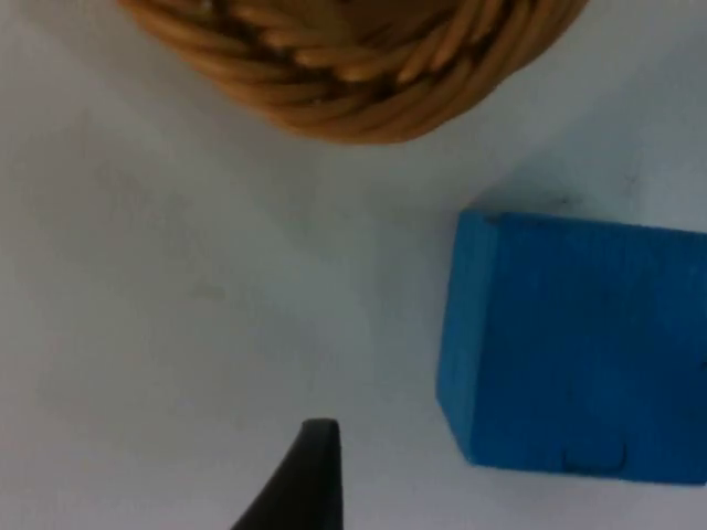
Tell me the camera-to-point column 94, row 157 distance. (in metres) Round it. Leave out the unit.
0.17
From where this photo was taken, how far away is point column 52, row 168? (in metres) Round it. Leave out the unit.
0.17
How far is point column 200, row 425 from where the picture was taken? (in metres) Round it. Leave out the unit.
0.18
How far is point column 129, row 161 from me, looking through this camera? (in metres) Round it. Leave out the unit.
0.17
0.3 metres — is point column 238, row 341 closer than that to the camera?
Yes.
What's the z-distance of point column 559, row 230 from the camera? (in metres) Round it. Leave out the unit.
0.12
